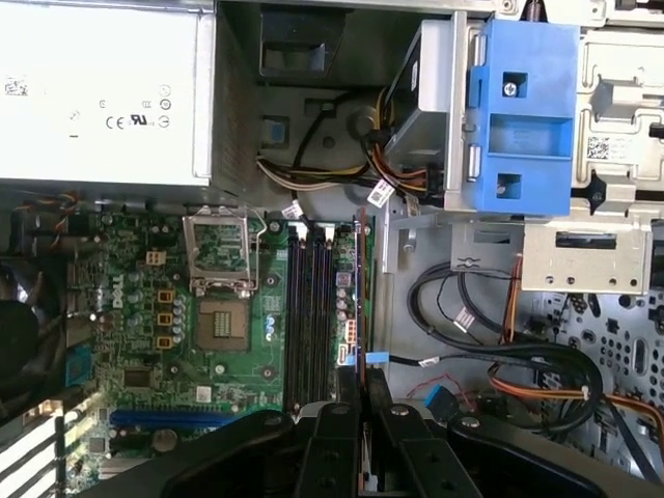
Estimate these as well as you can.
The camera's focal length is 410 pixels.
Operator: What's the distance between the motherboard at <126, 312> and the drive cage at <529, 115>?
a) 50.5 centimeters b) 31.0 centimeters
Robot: b
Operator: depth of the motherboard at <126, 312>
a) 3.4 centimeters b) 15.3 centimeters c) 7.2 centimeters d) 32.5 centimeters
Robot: d
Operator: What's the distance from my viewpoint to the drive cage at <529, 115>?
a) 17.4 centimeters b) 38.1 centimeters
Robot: a
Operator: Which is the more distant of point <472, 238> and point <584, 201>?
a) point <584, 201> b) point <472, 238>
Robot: b
